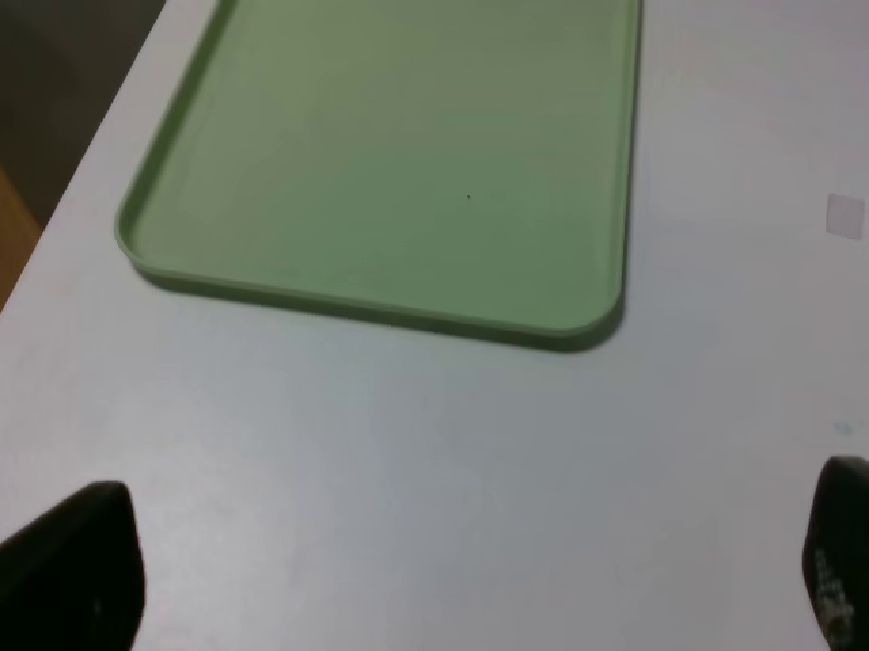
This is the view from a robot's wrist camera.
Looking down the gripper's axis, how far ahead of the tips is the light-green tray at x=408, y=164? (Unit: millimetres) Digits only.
350
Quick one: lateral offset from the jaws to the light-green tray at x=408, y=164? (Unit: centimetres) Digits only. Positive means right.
-2.0
